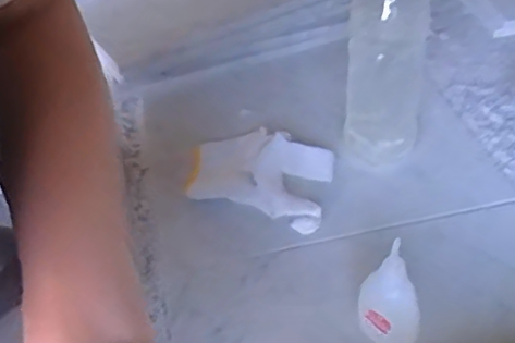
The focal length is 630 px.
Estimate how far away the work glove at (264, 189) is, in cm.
55.7
